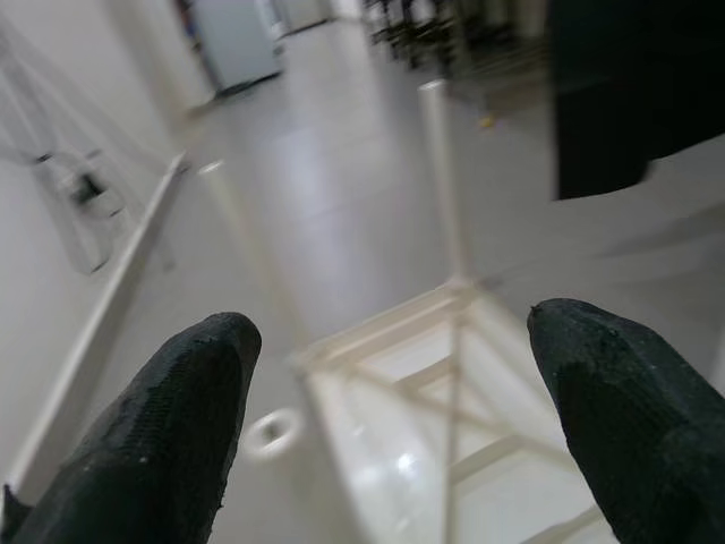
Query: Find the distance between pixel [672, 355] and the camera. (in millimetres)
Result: 70 mm.
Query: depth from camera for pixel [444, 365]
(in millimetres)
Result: 768 mm.
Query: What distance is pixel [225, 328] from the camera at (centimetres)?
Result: 9.0 cm.
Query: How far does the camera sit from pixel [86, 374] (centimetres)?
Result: 98.8 cm.
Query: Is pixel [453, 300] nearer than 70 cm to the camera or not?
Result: Nope.
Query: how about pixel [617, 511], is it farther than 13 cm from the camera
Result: Nope.
